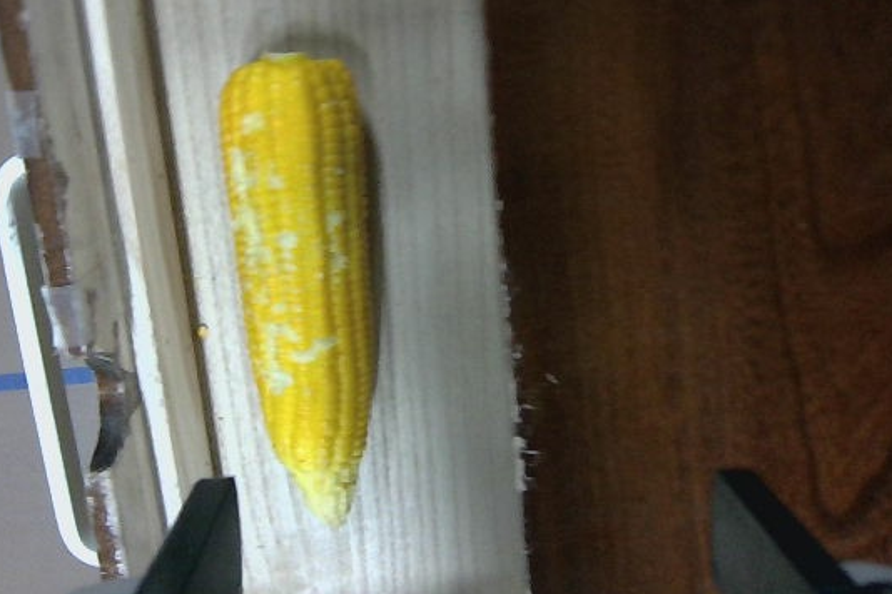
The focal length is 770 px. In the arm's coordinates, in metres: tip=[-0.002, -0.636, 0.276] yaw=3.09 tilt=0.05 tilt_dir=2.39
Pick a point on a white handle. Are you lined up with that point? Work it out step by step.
White handle: at (12, 209)
Going straight down, the gripper lands at: (425, 295)
Gap right in the picture: about -0.149 m
Gap up in the picture: about 0.044 m
Picture right, in the arm's axes = (cos(yaw), sin(yaw)) = (cos(3.09), sin(3.09)) = (-0.999, 0.052)
Picture up, in the arm's axes = (-sin(yaw), cos(yaw)) = (-0.052, -0.999)
Move = gap right * picture right + gap up * picture up = -0.149 * (-0.999, 0.052) + 0.044 * (-0.052, -0.999) = (0.147, -0.052) m
Target = tip + move = (-0.002, -0.636) + (0.147, -0.052) = (0.145, -0.688) m
Length of the move = sqrt(0.147^2 + (-0.052)^2) = 0.156 m
Lined up (within 0.02 m)? 0.156 >= 0.02, so no
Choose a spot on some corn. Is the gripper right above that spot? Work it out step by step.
Corn: at (291, 130)
Going straight down, the gripper lands at: (425, 295)
Gap right in the picture: about -0.047 m
Gap up in the picture: about 0.071 m
Picture right, in the arm's axes = (cos(yaw), sin(yaw)) = (cos(3.09), sin(3.09)) = (-0.999, 0.052)
Picture up, in the arm's axes = (-sin(yaw), cos(yaw)) = (-0.052, -0.999)
Move = gap right * picture right + gap up * picture up = -0.047 * (-0.999, 0.052) + 0.071 * (-0.052, -0.999) = (0.043, -0.073) m
Target = tip + move = (-0.002, -0.636) + (0.043, -0.073) = (0.041, -0.709) m
Length of the move = sqrt(0.043^2 + (-0.073)^2) = 0.085 m
Lined up (within 0.02 m)? 0.085 >= 0.02, so no
